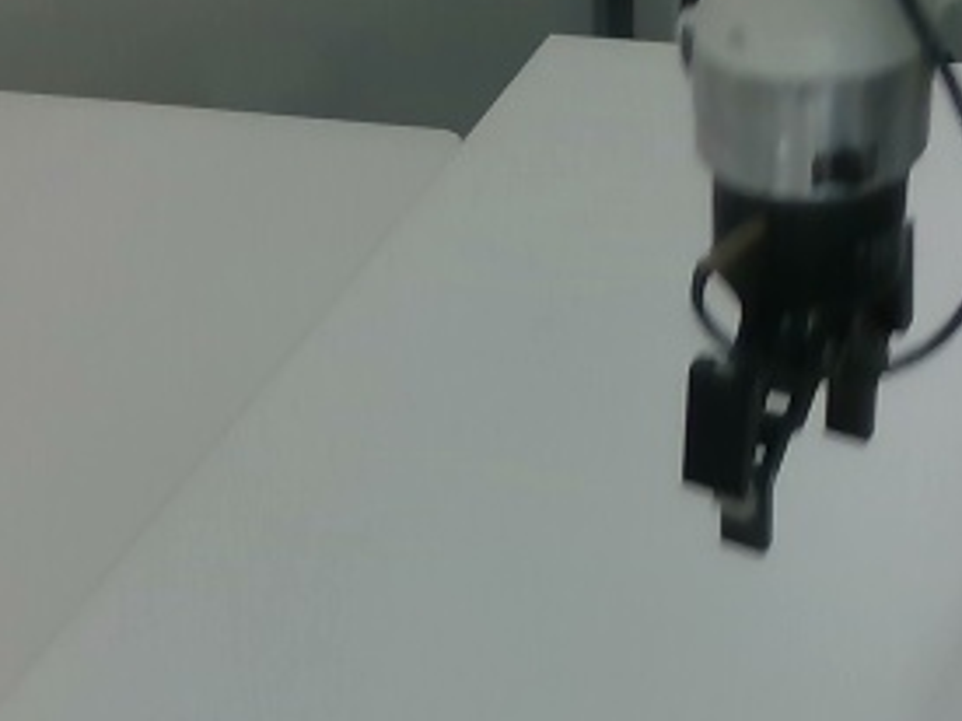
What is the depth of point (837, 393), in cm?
93.6
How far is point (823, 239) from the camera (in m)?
0.797
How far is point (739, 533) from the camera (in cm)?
88.0
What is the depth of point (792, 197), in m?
0.819
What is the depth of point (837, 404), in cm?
94.0
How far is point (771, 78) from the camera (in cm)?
75.1
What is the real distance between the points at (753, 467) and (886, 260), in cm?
9.7
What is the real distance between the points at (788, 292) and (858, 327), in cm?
6.1
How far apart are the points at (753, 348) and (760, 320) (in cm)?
1.1
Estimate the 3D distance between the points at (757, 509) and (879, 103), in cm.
18.4
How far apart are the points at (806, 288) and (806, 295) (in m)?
0.003
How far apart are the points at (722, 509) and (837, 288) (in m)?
0.109
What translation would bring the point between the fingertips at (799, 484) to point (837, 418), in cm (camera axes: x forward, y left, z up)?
2.2, -2.1, 3.1
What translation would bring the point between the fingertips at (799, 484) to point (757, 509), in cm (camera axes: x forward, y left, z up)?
-4.7, 2.6, -1.3
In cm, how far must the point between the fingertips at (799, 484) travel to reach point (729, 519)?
6.0
